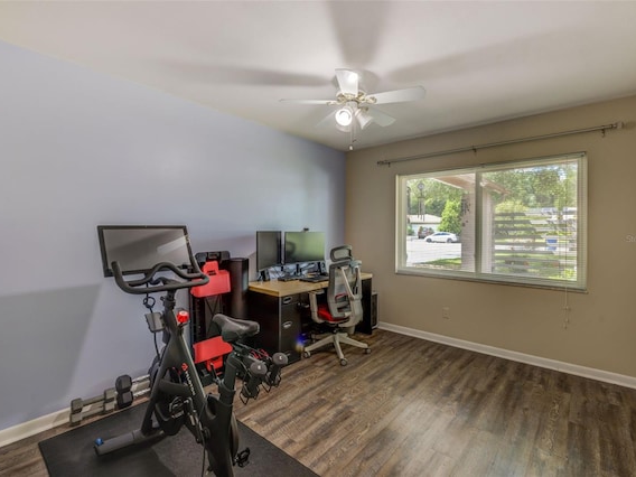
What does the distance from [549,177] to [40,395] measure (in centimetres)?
470

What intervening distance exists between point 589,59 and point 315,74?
1931mm

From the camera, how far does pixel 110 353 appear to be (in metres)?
2.44

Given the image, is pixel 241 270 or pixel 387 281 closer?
pixel 241 270

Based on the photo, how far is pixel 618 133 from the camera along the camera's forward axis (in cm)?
294

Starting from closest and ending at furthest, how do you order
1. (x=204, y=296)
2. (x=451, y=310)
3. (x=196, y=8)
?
(x=196, y=8), (x=204, y=296), (x=451, y=310)

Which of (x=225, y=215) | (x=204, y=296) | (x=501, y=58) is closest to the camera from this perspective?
(x=501, y=58)

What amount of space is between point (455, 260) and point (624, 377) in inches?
69.3

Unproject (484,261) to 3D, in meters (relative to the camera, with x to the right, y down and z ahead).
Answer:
(1.90, 0.26, 3.72)

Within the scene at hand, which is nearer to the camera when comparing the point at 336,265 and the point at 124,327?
the point at 124,327

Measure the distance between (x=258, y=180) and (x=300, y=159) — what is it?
788 mm

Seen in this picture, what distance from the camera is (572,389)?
112 inches

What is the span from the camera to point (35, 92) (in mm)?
2091

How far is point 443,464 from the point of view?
6.36 ft

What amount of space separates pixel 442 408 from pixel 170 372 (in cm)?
204

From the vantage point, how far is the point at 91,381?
7.68 feet

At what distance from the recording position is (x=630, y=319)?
115 inches

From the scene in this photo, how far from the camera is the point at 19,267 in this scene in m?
2.03

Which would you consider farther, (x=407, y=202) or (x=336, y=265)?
(x=407, y=202)

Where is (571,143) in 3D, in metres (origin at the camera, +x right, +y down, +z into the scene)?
(2.44, -0.91, 3.16)

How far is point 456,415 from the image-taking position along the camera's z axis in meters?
2.43

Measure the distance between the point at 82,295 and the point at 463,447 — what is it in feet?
9.31

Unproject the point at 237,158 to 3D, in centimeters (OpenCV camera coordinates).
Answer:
(-85, -85, 336)
